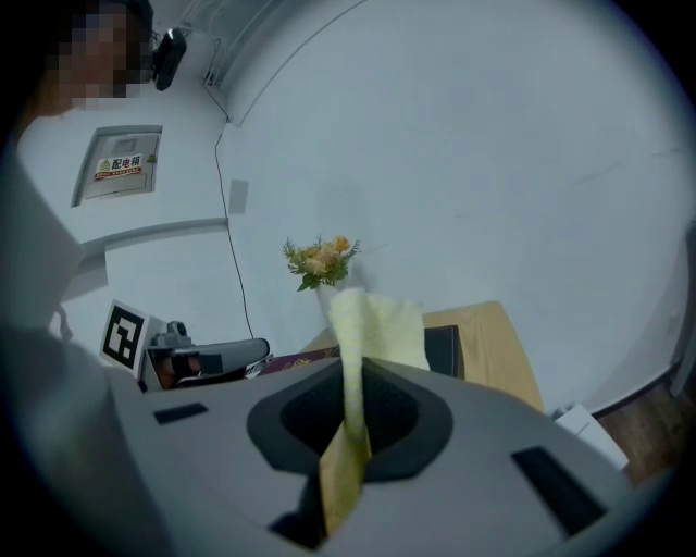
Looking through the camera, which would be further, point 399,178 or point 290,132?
point 290,132

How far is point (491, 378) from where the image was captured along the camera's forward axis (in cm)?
18.1

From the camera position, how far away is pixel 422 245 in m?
0.426

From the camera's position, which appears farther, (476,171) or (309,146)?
(309,146)

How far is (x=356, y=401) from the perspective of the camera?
3.65 inches

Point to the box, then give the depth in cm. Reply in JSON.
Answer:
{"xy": [444, 348], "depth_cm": 17.8}

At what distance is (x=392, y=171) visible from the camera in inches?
16.24

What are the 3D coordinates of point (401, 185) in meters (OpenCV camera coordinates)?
(0.134, -0.252, 0.411)

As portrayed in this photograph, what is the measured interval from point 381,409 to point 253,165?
1109mm

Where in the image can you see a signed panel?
(116, 165)

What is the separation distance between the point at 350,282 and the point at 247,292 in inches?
25.30

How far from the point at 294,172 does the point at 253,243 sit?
487 mm

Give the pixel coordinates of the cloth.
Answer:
(375, 327)

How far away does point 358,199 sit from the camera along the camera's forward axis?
0.488m

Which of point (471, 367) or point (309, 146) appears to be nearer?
point (471, 367)

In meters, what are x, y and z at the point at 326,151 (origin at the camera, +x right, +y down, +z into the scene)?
(-0.094, -0.443, 0.498)

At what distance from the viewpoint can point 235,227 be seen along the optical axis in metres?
0.830

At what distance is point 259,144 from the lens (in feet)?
2.223

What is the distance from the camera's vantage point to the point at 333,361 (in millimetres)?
96

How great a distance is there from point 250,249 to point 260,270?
152 mm
